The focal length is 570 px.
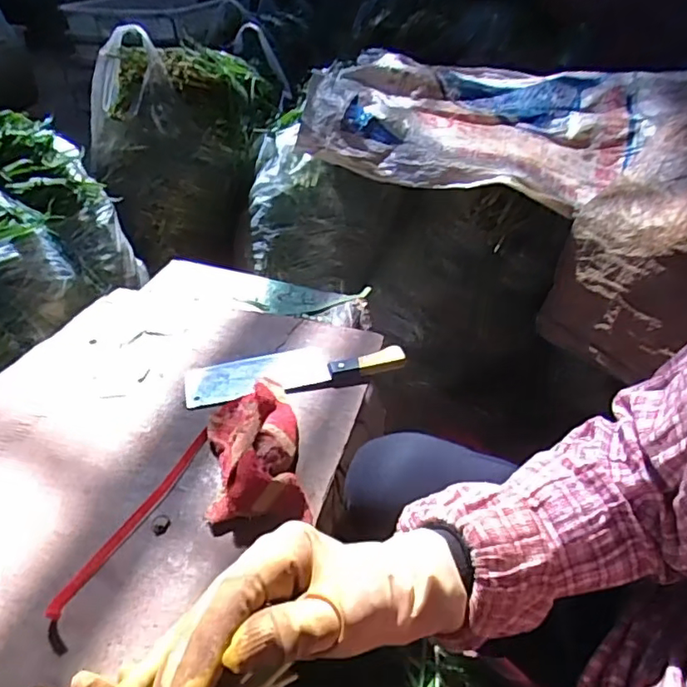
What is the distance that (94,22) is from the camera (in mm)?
1728

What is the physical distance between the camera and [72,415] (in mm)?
658

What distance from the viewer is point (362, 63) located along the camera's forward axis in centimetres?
120.9

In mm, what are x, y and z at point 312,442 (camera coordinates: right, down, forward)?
(-35, 111, 635)

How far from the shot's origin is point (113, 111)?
123.5 cm

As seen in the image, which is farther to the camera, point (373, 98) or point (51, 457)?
point (373, 98)

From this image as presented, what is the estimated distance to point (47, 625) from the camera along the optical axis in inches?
18.70

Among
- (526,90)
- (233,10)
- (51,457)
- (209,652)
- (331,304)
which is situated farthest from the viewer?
(233,10)

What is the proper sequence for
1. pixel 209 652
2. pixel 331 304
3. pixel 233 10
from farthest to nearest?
1. pixel 233 10
2. pixel 331 304
3. pixel 209 652

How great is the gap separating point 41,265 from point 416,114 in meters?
0.68

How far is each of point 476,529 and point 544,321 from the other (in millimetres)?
652

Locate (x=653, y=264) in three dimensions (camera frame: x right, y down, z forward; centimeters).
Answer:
(44.6, -11.4, 82.2)

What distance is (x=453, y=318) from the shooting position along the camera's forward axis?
1.06 m

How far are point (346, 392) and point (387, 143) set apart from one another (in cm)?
48.6

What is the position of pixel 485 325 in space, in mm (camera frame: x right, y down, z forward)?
(255, -32, 1025)

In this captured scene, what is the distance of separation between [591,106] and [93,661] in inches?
45.25

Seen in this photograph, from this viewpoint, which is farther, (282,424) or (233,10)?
(233,10)

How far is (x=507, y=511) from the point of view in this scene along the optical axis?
0.37 metres

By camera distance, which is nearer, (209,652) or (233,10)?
(209,652)

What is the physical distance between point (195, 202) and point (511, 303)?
0.74 metres

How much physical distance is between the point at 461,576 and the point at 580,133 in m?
0.93

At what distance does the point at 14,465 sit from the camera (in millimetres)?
610

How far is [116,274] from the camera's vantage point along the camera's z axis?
3.447ft
